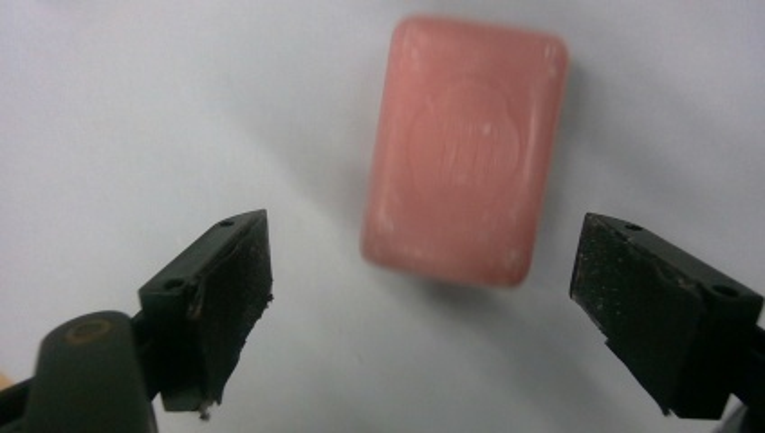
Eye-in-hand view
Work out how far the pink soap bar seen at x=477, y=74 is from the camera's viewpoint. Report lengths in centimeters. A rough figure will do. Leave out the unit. 11
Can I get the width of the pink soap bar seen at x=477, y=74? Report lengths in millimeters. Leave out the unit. 52
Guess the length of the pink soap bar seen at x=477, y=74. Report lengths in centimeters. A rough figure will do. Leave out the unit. 8
